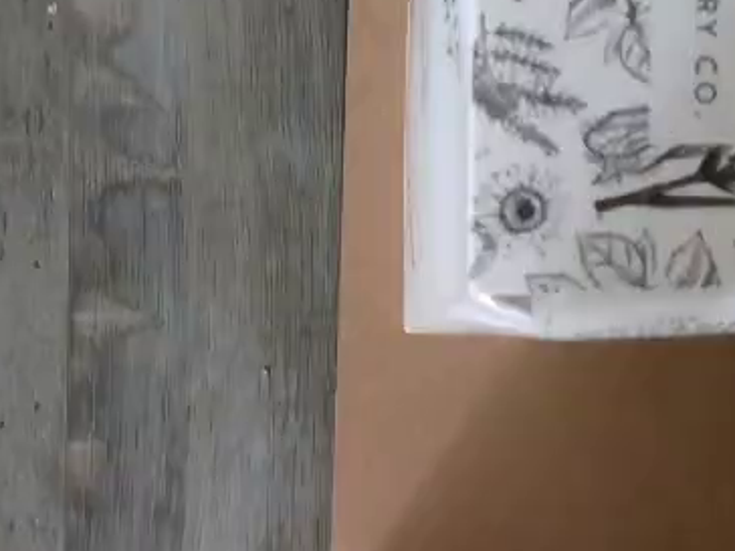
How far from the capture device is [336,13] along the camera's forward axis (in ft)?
1.41

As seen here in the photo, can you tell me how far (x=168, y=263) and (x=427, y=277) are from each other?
0.19 meters

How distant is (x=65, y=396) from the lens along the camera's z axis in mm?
416

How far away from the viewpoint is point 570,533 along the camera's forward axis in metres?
0.35

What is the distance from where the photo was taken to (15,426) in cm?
41.4

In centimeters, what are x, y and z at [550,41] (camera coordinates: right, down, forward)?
(2.5, -3.2, 17.2)

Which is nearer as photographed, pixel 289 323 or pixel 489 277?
pixel 489 277

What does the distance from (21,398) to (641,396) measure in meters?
0.21

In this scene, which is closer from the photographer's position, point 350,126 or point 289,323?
point 350,126

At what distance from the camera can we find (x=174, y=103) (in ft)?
1.40

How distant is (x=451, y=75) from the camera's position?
19.5 cm

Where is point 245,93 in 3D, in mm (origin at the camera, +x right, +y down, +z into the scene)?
(-42, -63, 427)

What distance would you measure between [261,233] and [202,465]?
0.272ft

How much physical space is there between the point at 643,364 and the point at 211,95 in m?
0.18

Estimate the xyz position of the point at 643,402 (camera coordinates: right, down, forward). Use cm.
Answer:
(8.0, 3.7, 35.0)

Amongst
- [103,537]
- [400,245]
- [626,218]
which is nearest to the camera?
[626,218]

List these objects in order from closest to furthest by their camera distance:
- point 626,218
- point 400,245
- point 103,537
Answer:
point 626,218 < point 400,245 < point 103,537

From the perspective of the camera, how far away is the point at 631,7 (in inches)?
6.73

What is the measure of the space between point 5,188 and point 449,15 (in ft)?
0.86

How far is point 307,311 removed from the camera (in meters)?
0.42

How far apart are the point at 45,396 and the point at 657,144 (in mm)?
295

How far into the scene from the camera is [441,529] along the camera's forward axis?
13.69 inches

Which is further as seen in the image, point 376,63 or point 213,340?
point 213,340
